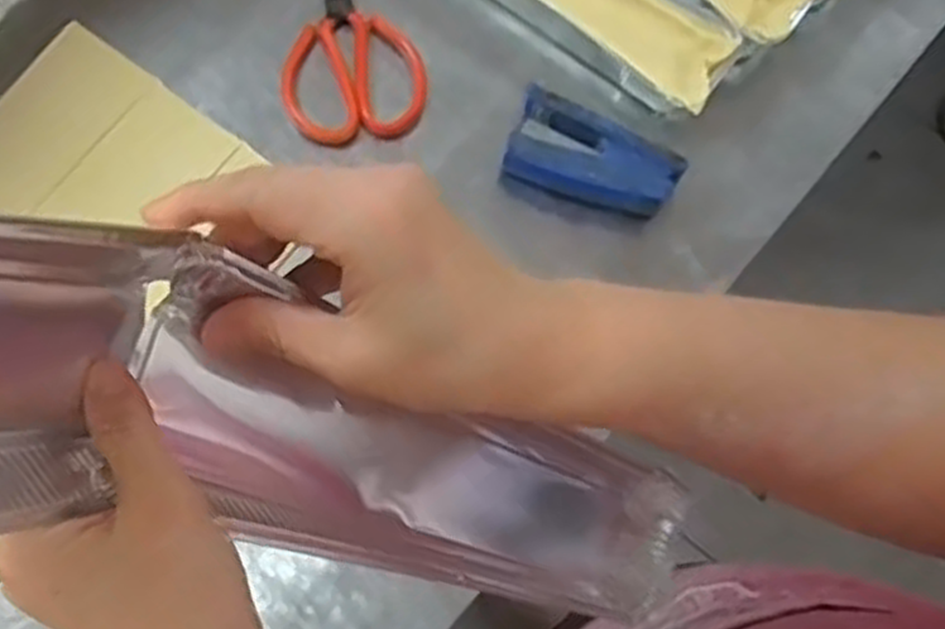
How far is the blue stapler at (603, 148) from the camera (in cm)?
64.1
